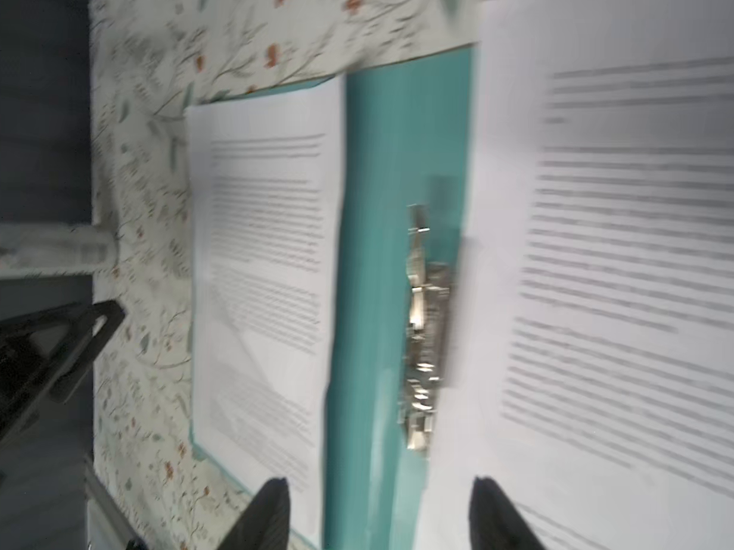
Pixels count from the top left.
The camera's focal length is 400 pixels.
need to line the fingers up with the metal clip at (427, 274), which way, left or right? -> Right.
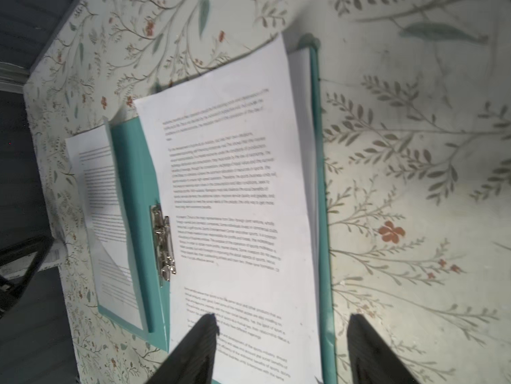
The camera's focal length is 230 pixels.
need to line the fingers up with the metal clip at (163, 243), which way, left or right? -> Left.
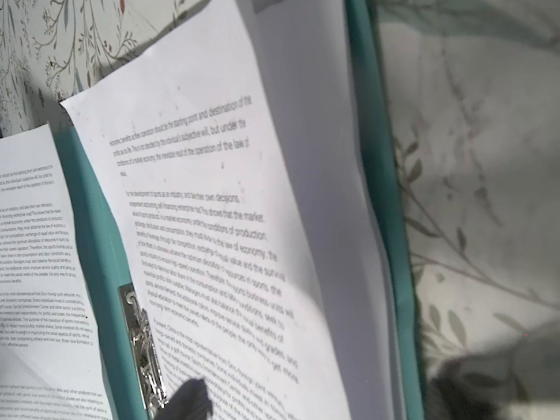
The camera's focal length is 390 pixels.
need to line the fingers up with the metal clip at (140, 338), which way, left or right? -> Left.
